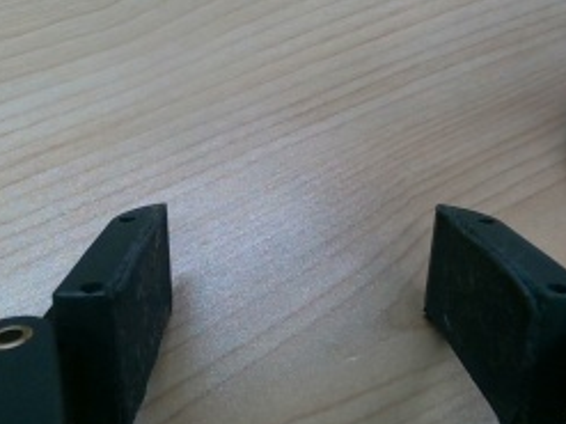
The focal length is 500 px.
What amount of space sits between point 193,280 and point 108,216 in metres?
0.027

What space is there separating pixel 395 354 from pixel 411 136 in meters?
0.059

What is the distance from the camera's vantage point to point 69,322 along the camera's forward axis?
64 mm

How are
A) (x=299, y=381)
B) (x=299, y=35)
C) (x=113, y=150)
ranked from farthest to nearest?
(x=299, y=35) → (x=113, y=150) → (x=299, y=381)

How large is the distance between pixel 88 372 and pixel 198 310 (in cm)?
4.2

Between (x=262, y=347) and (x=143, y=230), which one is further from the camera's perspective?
(x=262, y=347)

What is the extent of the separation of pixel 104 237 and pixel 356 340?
0.057m

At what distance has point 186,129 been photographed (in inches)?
5.21

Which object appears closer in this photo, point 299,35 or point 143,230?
point 143,230

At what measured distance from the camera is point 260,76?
14.3 centimetres

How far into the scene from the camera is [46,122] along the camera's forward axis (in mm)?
131

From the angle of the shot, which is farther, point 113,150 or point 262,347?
point 113,150

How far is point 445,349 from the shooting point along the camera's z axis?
10.6 cm

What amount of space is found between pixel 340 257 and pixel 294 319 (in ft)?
0.061

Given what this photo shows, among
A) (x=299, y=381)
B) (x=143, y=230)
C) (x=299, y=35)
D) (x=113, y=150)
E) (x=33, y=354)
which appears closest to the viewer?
(x=33, y=354)

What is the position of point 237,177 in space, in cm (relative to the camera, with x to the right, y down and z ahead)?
(-1.2, -0.9, 12.5)

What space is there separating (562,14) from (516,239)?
0.394 feet

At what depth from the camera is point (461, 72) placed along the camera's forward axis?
0.148 m

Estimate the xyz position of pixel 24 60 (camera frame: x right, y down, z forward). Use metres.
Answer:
(-0.077, -0.045, 0.142)

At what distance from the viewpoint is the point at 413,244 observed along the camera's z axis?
11.9 centimetres

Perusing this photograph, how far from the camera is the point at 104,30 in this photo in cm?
15.0

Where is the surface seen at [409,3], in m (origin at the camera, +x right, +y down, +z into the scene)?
(0.040, -0.067, 0.164)

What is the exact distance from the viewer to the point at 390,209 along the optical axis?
4.85 inches
